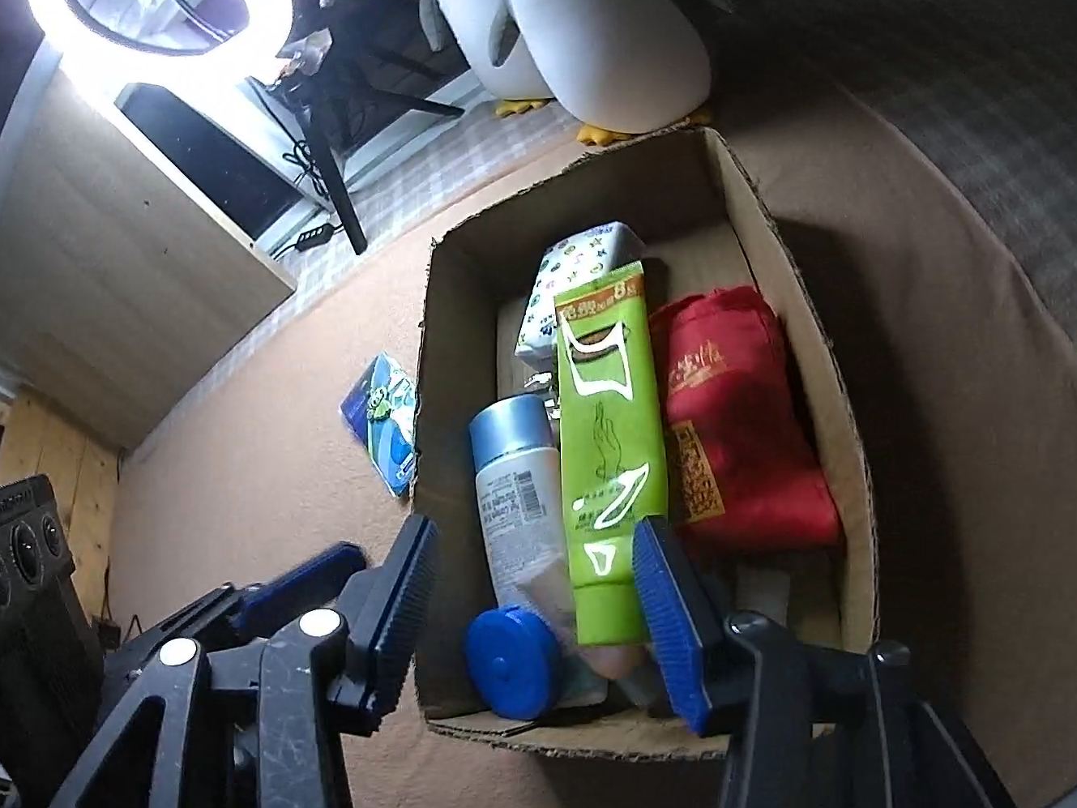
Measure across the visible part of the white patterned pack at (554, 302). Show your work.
Physical size ≈ 8.6 cm
Endpoints: (515, 353), (618, 222)
Size in pixels = sqrt((618 - 515)^2 + (353 - 222)^2) = 167 px
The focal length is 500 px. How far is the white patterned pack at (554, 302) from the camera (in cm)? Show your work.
Depth = focal length * physical size / size in pixels = 500 * 8.6 / 167 = 25.7 cm
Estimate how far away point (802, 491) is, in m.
0.157
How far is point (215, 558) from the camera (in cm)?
38.4
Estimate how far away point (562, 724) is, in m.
0.165
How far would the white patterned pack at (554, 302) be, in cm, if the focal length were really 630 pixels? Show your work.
Depth = focal length * physical size / size in pixels = 630 * 8.6 / 167 = 32.4 cm
